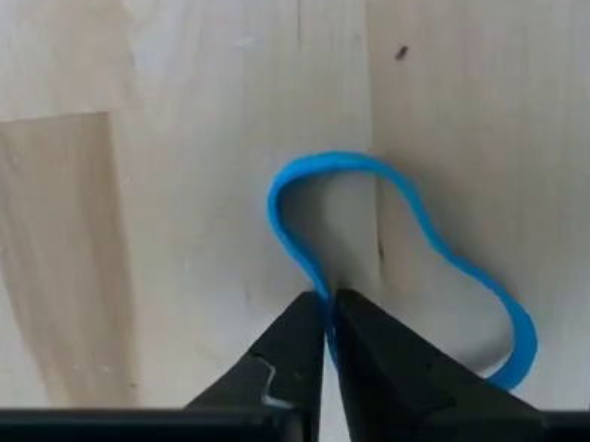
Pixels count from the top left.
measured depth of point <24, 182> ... 0.093 metres
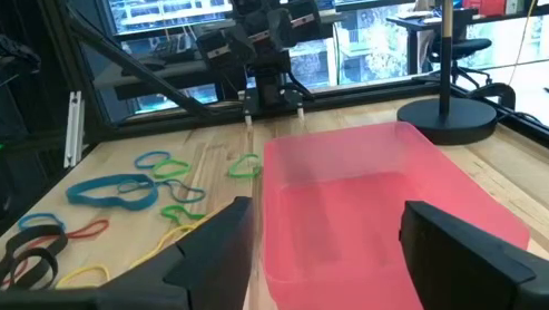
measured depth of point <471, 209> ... 0.308 metres
